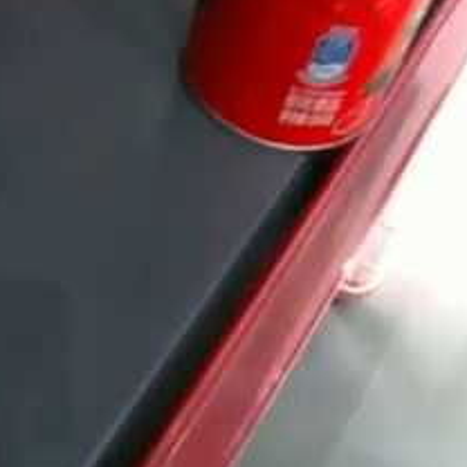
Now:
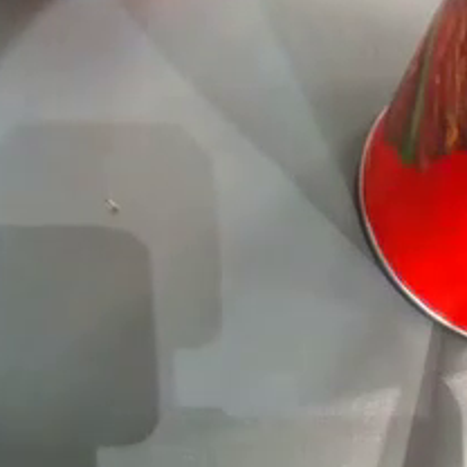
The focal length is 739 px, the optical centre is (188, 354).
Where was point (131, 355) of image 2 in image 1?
[50, 106]
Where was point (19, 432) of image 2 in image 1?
out of view
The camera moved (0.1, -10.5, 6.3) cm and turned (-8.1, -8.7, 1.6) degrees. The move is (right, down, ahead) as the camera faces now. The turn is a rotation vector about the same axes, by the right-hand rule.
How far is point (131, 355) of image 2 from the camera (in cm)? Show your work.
Same point in image 1: (50, 106)
Lens distortion: small
With the camera's turn undone = (50, 106) rotated by (8.1, 8.7, -1.6) degrees = (151, -9)
Parallax in y = -9 - 355 = -364 px
Pixels from centre = -9 - 354 = -363 px
Depth = (focal length × move down - pixels from centre × move ahead) / parallax = (739 × (-10.5) - (-363) × 6.3) / (-364) = (-7759.5 - (-2286.9)) / (-364) = -5472.6 / (-364) = 15.0 cm
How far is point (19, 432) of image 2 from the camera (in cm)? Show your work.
Same point in image 1: out of view, so can't triangulate
Depth ≈ 14.7 cm
